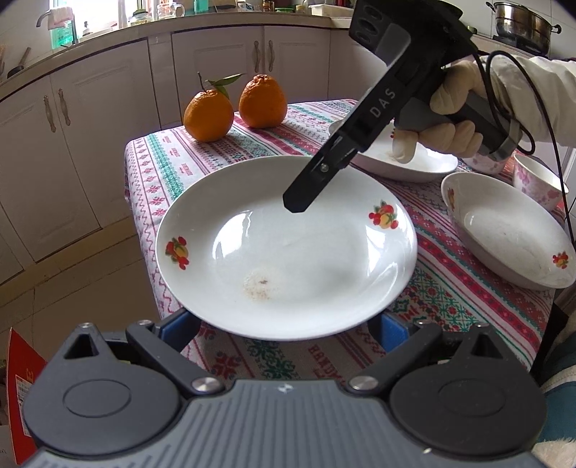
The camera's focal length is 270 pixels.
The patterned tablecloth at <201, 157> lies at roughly 34 centimetres from the camera.
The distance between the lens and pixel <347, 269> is 18 centimetres.
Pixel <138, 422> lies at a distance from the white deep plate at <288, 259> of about 15 centimetres.
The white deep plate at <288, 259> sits 18 centimetres from the camera.
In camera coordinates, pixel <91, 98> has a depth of 64 centimetres.
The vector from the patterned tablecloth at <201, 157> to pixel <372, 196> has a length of 24 centimetres.
